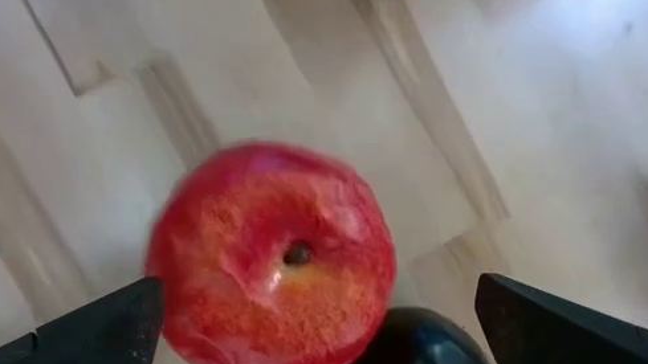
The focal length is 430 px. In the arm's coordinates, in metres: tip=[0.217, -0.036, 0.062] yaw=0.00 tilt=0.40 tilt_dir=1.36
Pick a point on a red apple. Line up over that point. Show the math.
Red apple: at (270, 265)
Going straight down, the gripper lands at: (327, 295)
Offset right in the picture ≈ -0.015 m
Offset up in the picture ≈ 0.009 m
Picture right, in the arm's axes = (cos(yaw), sin(yaw)) = (cos(0.00), sin(0.00)) = (1.000, 0.000)
Picture up, in the arm's axes = (-sin(yaw), cos(yaw)) = (0.000, 1.000)
Move = offset right × picture right + offset up × picture up = -0.015 × (1.000, 0.000) + 0.009 × (0.000, 1.000) = (-0.015, 0.009) m
Goal = tip + move = (0.217, -0.036) + (-0.015, 0.009) = (0.202, -0.027) m
Distance to move = √((-0.015)² + 0.009²) = 0.017 m
Already lined up (within 0.02 m)? 0.017 < 0.02, so yes
